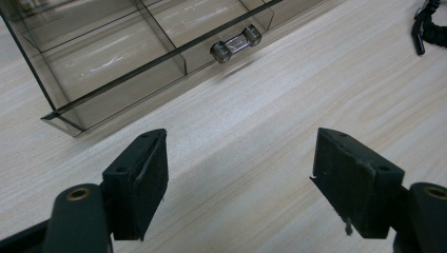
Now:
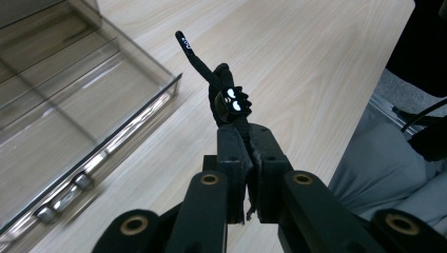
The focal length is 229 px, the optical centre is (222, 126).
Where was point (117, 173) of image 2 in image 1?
[272, 47]
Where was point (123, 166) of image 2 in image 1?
[279, 43]
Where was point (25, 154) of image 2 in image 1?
[198, 13]
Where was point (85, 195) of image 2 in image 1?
[243, 57]
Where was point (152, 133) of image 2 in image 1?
[308, 22]
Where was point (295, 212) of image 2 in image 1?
on the gripper
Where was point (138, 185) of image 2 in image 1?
[291, 62]
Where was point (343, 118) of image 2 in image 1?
out of view
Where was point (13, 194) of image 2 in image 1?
[187, 41]
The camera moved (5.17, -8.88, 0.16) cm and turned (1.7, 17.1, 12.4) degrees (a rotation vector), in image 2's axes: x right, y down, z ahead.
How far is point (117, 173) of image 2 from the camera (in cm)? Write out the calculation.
In image 1: (272, 47)
Lens distortion: small
Without the rotation = (272, 47) rotated by (-1.7, -17.1, -12.4) degrees = (186, 54)
Shift in y = 54 - 173 = -119 px
Pixels from centre = 54 - 126 = -72 px
Depth = (focal length * move down - pixels from centre * move ahead) / shift = (229 * (-8.88) - (-72) * 0.16) / (-119) = (-2033.52 - (-11.52)) / (-119) = -2022 / (-119) = 17.0 cm
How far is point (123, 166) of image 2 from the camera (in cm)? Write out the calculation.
In image 1: (279, 43)
Lens distortion: small
Without the rotation = (279, 43) rotated by (-1.7, -17.1, -12.4) degrees = (192, 49)
Shift in y = 49 - 166 = -117 px
Pixels from centre = 49 - 126 = -77 px
Depth = (focal length * move down - pixels from centre * move ahead) / shift = (229 * (-8.88) - (-77) * 0.16) / (-117) = (-2033.52 - (-12.32)) / (-117) = -2021.2 / (-117) = 17.3 cm
